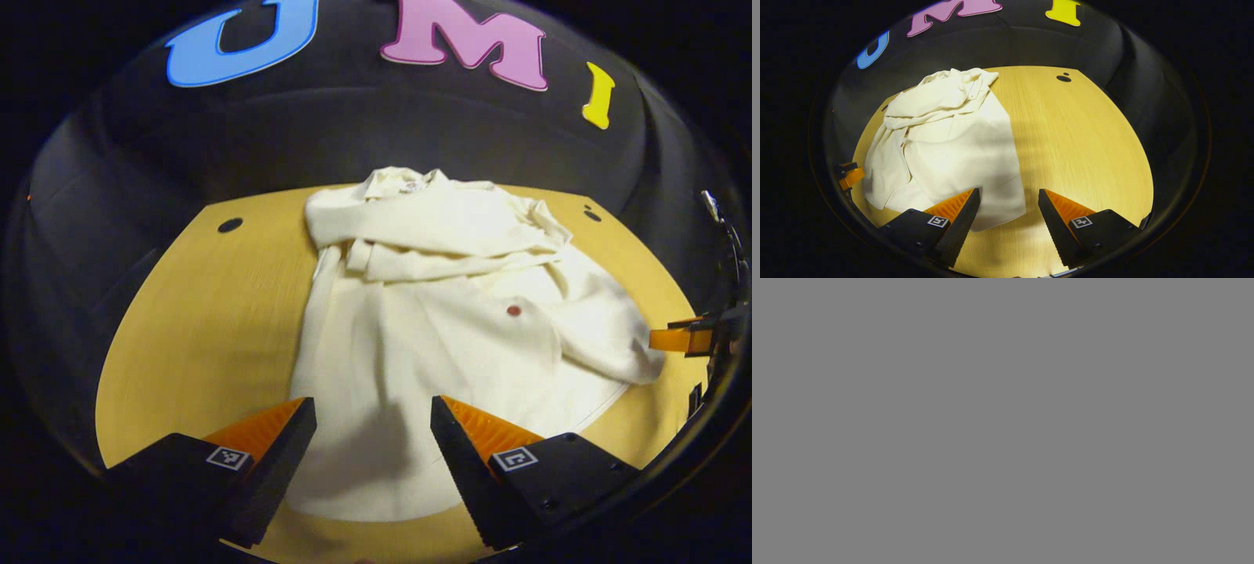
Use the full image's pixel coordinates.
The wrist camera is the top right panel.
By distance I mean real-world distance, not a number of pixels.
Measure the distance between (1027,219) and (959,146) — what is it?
0.583ft

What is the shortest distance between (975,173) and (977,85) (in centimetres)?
25.4

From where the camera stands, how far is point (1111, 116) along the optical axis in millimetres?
258

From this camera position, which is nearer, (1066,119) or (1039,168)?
(1039,168)

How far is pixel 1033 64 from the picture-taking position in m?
0.444

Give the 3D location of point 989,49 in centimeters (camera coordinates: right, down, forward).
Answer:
(-7.7, -42.0, 35.9)

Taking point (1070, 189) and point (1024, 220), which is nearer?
point (1024, 220)

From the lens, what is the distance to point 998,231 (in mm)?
138

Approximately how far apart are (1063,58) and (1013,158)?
0.565m

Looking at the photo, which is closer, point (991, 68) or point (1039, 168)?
point (1039, 168)

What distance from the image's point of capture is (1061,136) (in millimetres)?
231

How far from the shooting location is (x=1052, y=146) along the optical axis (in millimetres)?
220

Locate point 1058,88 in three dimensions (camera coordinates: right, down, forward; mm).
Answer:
(159, -189, 334)

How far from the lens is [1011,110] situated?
0.918 feet

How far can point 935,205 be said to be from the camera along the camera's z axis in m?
0.093

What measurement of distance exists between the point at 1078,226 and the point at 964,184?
163 millimetres

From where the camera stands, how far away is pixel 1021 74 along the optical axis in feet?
1.316
